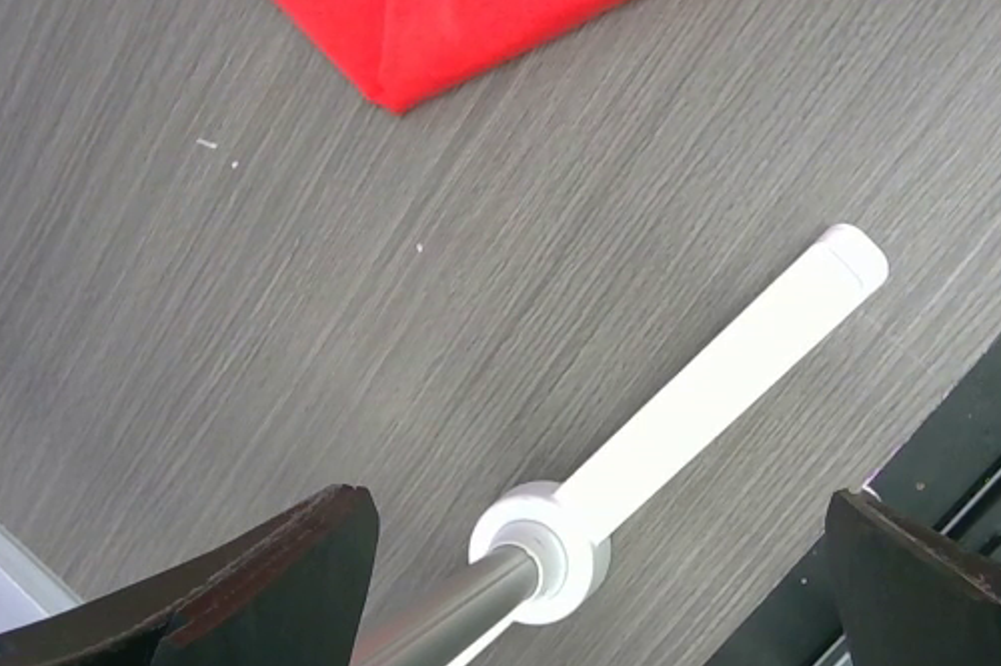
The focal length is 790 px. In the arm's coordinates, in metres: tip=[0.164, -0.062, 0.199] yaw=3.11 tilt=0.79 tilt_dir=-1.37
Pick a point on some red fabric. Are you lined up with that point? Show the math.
Red fabric: pixel (411, 5)
Where the gripper would land if it went straight down: (697, 408)
Offset right in the image ≈ -0.117 m
Offset up in the image ≈ 0.161 m
Image right, in the arm's axes = (cos(yaw), sin(yaw)) = (cos(3.11), sin(3.11)) = (-1.000, 0.032)
Image up, in the arm's axes = (-sin(yaw), cos(yaw)) = (-0.032, -1.000)
Move = offset right × image right + offset up × image up = -0.117 × (-1.000, 0.032) + 0.161 × (-0.032, -1.000) = (0.112, -0.165) m
New position = tip + move = (0.164, -0.062) + (0.112, -0.165) = (0.276, -0.227) m
Length of the move = √(0.112² + (-0.165)²) = 0.199 m
Lined up (within 0.02 m)? 0.199 ≥ 0.02, so no
